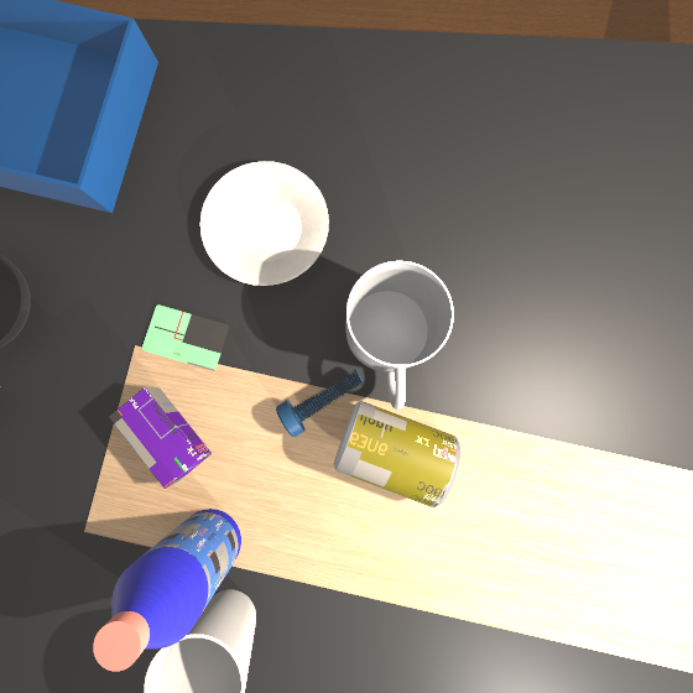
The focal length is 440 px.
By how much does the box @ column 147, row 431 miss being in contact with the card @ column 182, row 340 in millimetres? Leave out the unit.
34
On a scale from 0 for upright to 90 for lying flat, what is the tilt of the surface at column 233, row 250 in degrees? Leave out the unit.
64
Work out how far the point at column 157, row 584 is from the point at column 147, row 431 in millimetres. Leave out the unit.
165
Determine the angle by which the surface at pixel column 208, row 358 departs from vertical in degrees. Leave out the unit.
90
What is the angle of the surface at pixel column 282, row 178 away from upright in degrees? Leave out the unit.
65
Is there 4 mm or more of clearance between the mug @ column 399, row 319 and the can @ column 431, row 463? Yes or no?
yes
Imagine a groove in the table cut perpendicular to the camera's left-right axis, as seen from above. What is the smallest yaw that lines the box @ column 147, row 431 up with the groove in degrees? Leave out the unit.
44
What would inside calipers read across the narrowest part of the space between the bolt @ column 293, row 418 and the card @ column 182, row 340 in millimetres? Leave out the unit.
83
